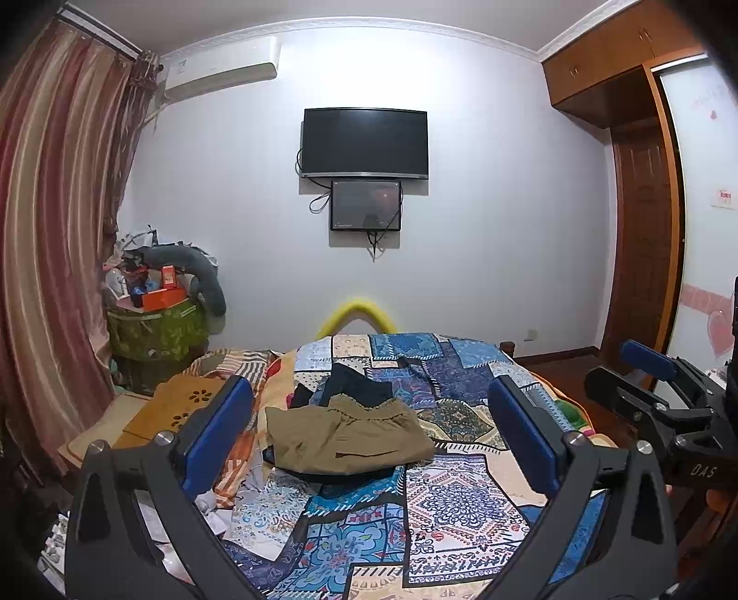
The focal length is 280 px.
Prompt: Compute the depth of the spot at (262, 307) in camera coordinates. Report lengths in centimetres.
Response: around 167.4 cm

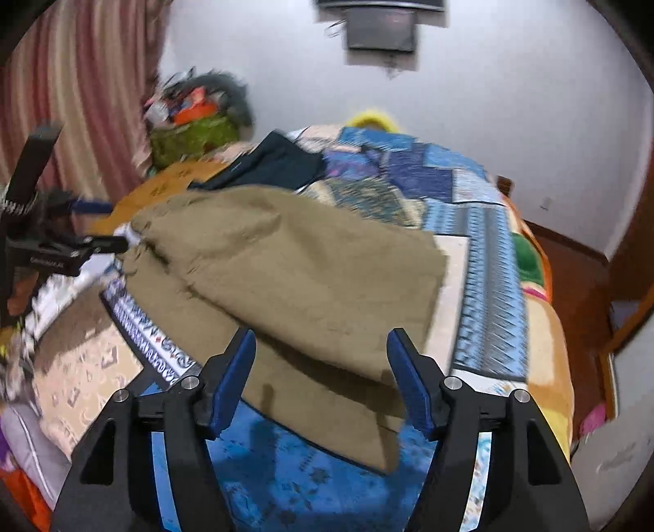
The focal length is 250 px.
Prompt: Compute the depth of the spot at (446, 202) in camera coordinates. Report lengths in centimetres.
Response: around 50.2 cm

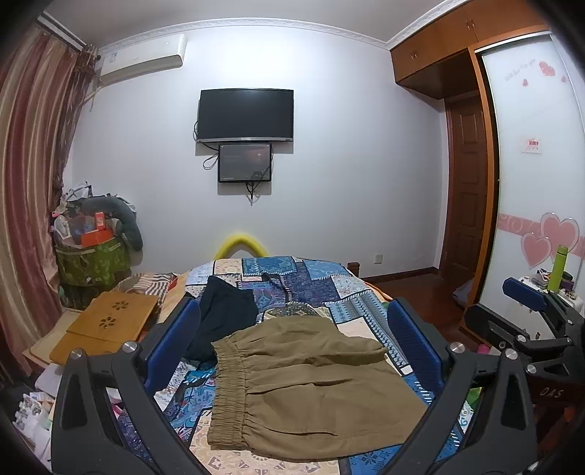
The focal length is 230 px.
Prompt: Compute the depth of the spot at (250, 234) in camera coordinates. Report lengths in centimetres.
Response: around 174.9 cm

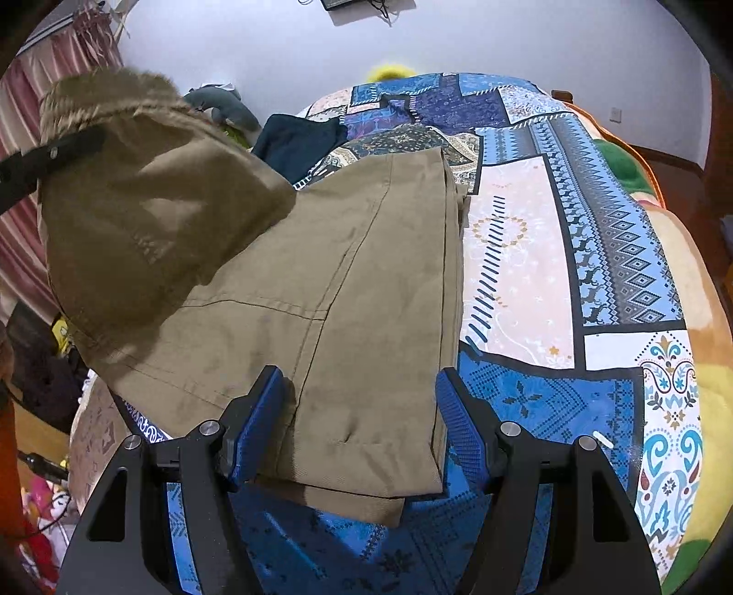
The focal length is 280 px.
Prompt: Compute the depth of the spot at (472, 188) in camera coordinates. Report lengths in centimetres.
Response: around 30.1 cm

